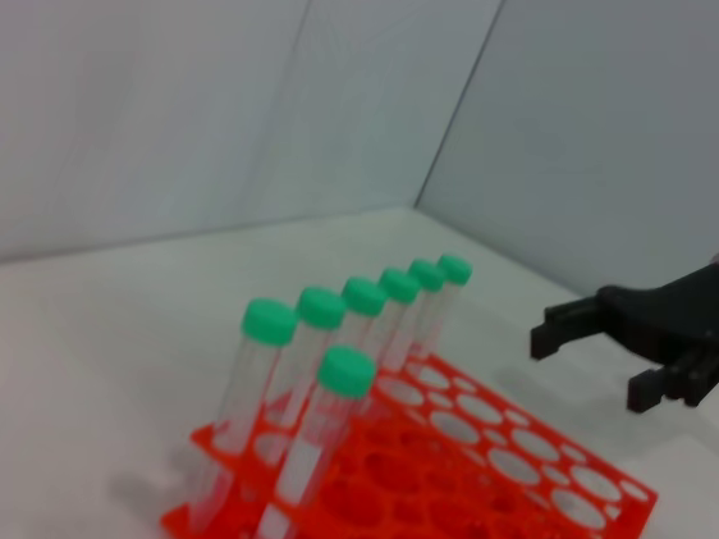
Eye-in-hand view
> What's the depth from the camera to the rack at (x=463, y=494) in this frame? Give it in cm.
About 35.3 centimeters.
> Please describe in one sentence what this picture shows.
The picture shows a red rack with round holes holding several clear tubes with green caps on a white surface, with part of a black gripper visible at the right.
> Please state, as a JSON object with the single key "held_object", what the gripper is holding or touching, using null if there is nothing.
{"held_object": null}
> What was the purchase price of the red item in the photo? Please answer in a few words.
Cannot be determined from the photo.
